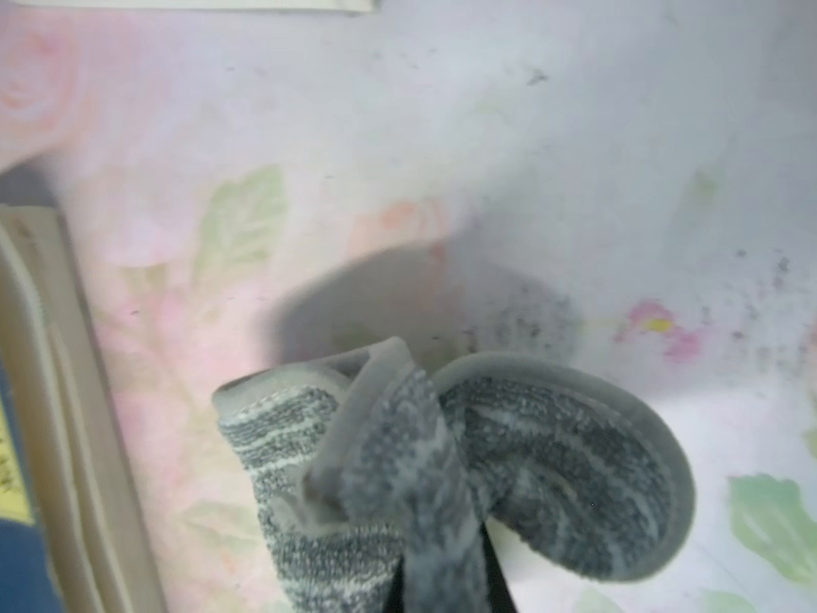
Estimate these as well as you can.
**Relative to the gripper, is the book near [85, 526] on the left? Reply YES or NO.**
YES.

**Where along the depth axis is the book near [85, 526], counting from the camera? Report lengths in cm. A rough figure will do.**
Roughly 13 cm.

**For alignment with the book near [85, 526], how much vertical motion in the tool frame does the gripper need? Report lengths in cm. A rough figure will do.**
Down 4 cm.

